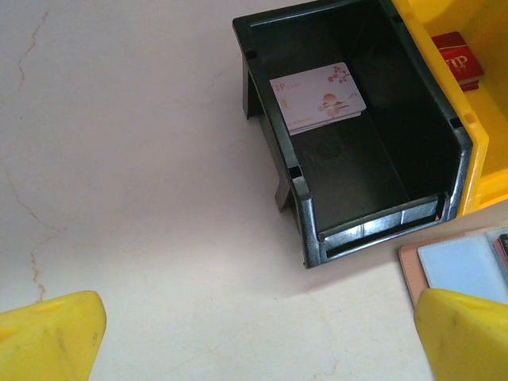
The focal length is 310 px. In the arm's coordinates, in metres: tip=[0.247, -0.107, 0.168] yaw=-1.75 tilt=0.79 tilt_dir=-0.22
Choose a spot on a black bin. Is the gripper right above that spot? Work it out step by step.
Black bin: pixel (373, 178)
Going straight down, the gripper lands at: (250, 302)
Offset right in the picture ≈ 0.106 m
Offset up in the picture ≈ 0.099 m
Picture right, in the arm's axes = (cos(yaw), sin(yaw)) = (cos(-1.75), sin(-1.75)) = (-0.178, -0.984)
Picture up, in the arm's axes = (-sin(yaw), cos(yaw)) = (0.984, -0.178)
Move = offset right × picture right + offset up × picture up = 0.106 × (-0.178, -0.984) + 0.099 × (0.984, -0.178) = (0.079, -0.122) m
Goal = tip + move = (0.247, -0.107) + (0.079, -0.122) = (0.326, -0.229) m
Length of the move = √(0.079² + (-0.122)²) = 0.145 m
Lined up (within 0.02 m)? 0.145 ≥ 0.02, so no
